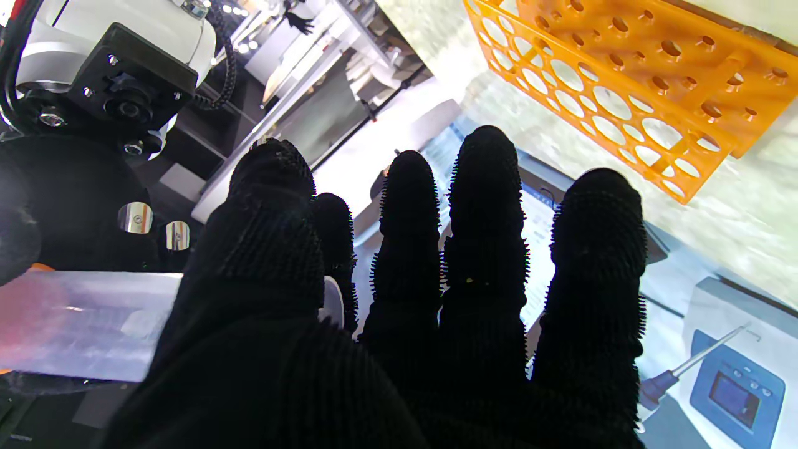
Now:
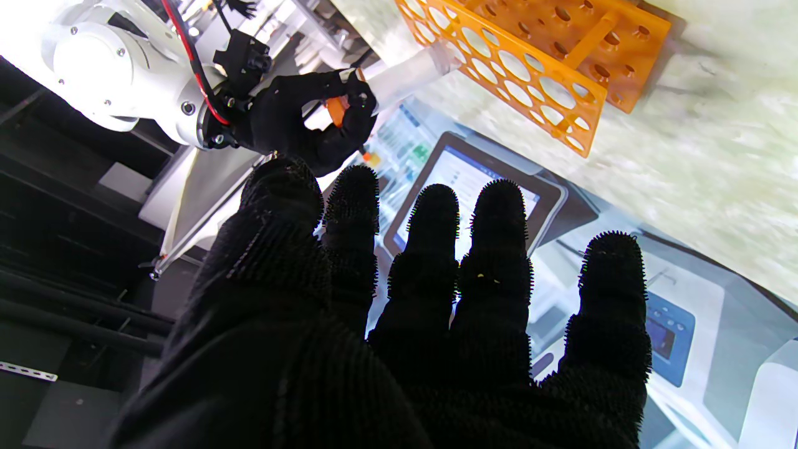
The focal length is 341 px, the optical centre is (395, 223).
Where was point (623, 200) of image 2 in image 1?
[705, 244]
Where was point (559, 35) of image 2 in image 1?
[665, 71]
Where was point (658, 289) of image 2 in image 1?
[738, 344]
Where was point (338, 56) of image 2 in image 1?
[389, 72]
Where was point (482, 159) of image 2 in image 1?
[535, 184]
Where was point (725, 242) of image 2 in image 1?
out of view
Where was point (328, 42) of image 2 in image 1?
[380, 58]
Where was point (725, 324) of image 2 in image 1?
out of view
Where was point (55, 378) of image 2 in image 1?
hidden
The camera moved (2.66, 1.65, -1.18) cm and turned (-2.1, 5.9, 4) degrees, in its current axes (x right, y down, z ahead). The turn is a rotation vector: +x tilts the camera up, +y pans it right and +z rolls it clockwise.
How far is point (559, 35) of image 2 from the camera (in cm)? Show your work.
Same point in image 1: (665, 71)
Lens distortion: small
Corrected for the turn = (665, 71) rotated by (2.1, -5.9, -4) degrees = (605, 51)
Shift in x = 605 - 559 = 46 px
Pixels from centre = 605 - 395 = 210 px
Depth = (focal length * move right - pixels from centre * move ahead) / shift = (341 * 2.66 - 210 * (-1.18)) / 46 = (907.06 - (-247.8)) / 46 = 1154.86 / 46 = 25.1 cm
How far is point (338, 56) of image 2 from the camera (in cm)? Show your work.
Same point in image 1: (389, 72)
Lens distortion: small
Corrected for the turn = (389, 72) rotated by (2.1, -5.9, -4) degrees = (342, 57)
Shift in x = 342 - 338 = 4 px, too small to triangulate
Estimated depth ≈ 161.0 cm
